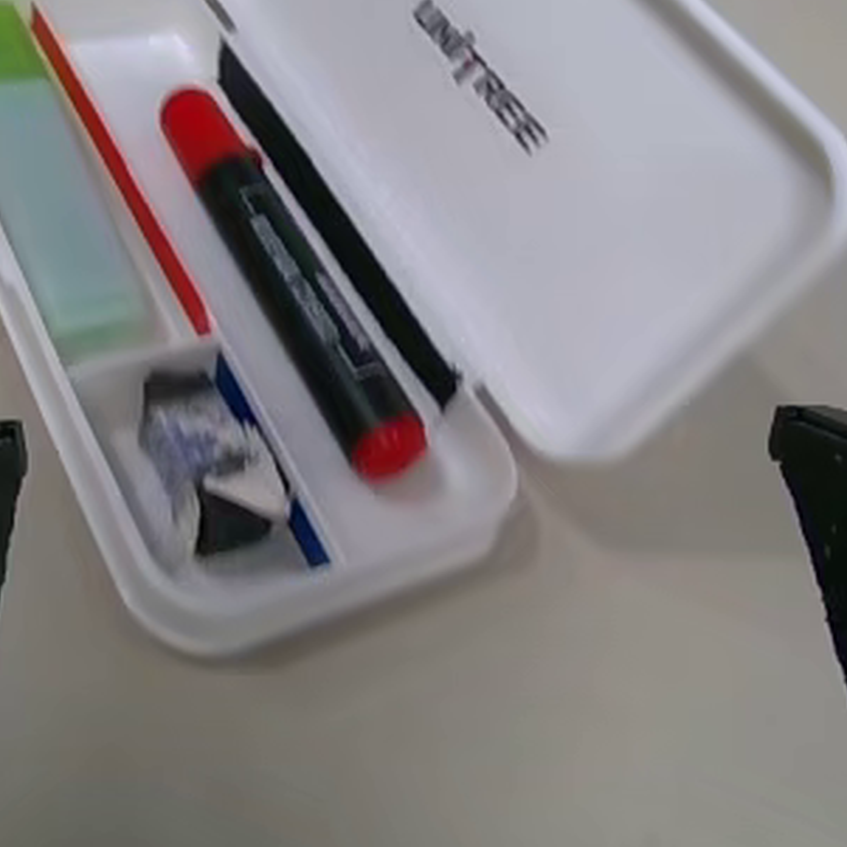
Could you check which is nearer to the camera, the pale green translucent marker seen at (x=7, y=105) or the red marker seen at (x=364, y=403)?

The red marker, by the look of it.

